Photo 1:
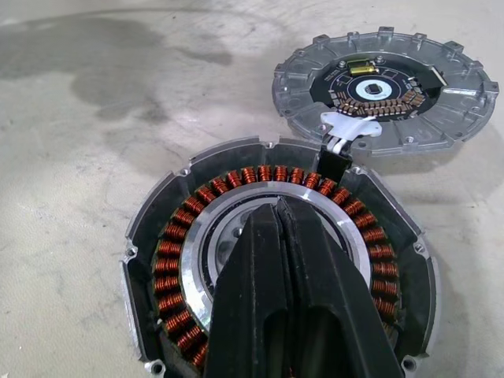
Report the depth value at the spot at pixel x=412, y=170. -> 152 millimetres
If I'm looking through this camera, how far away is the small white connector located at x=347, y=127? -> 123 millimetres
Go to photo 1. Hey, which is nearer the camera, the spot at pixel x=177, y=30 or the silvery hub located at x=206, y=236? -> The silvery hub located at x=206, y=236
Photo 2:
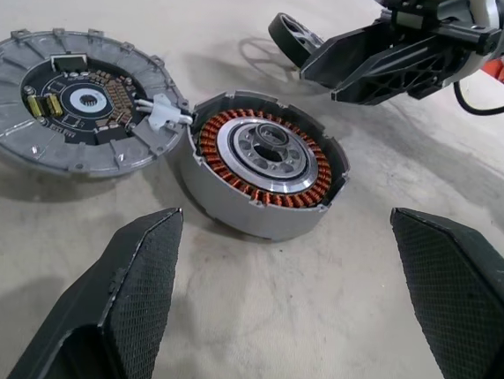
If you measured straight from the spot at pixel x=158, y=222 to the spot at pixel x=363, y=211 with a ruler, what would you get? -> 158 millimetres
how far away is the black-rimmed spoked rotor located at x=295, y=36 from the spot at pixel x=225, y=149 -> 142 millimetres
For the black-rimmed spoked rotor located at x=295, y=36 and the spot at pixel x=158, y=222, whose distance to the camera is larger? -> The black-rimmed spoked rotor located at x=295, y=36
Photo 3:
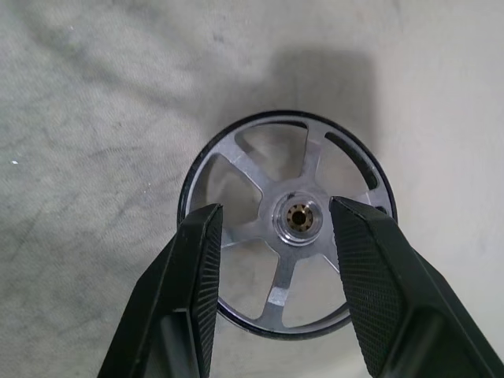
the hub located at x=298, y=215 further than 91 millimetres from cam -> Yep
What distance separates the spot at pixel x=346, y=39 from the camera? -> 145 millimetres
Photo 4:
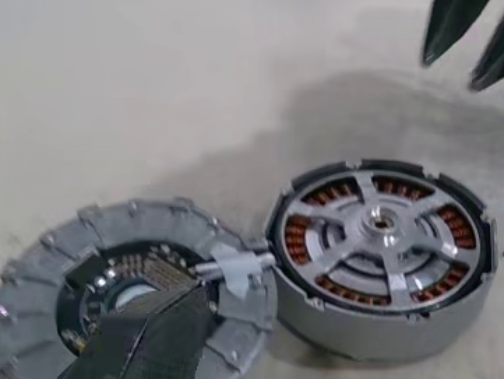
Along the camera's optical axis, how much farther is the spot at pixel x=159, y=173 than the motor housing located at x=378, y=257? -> 81 millimetres
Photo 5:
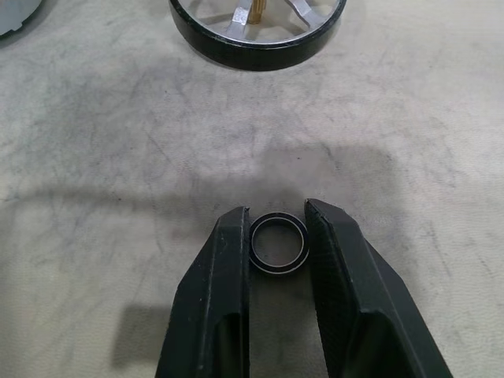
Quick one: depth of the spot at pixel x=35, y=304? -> 94 millimetres
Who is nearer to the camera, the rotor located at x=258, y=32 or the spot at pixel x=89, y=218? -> The spot at pixel x=89, y=218
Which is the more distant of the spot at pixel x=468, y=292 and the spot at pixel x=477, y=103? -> The spot at pixel x=477, y=103
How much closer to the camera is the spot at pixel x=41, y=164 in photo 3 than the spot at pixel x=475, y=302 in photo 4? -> 66 millimetres
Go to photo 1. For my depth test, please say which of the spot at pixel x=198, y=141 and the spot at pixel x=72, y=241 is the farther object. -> The spot at pixel x=198, y=141
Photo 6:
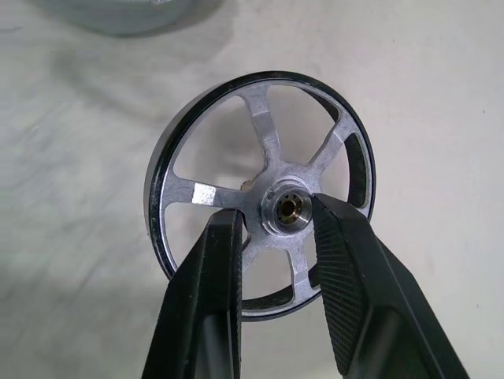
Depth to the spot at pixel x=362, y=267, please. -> 64 millimetres
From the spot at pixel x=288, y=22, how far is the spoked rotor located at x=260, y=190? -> 122 millimetres
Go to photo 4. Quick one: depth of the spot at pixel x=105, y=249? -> 195 millimetres
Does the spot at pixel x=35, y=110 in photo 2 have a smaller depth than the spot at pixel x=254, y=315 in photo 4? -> Yep
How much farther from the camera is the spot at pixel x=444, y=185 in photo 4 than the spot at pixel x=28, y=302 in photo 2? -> 97 millimetres
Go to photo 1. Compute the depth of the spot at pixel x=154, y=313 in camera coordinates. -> 96 millimetres
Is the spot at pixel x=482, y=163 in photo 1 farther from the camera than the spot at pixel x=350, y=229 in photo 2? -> Nope
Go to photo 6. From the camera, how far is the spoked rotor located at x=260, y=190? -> 99 millimetres
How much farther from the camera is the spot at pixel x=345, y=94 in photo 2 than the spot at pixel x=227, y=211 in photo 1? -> 79 millimetres
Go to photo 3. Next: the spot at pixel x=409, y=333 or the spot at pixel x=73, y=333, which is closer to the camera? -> The spot at pixel x=409, y=333
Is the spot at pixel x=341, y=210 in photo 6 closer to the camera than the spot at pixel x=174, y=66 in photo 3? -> Yep
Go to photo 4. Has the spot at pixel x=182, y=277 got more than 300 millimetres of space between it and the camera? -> Nope
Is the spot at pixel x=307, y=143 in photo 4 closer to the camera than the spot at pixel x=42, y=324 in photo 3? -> Nope
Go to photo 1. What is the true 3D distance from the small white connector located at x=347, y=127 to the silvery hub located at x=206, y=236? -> 69 millimetres
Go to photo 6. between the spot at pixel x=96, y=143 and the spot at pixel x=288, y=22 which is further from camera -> The spot at pixel x=288, y=22
